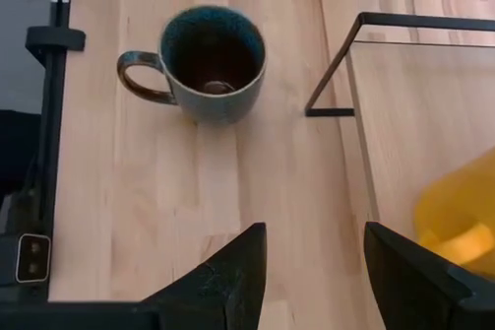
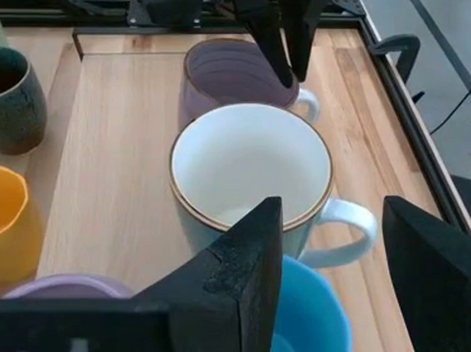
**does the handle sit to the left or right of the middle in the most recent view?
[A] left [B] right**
[B]

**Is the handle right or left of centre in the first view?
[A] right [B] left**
[B]

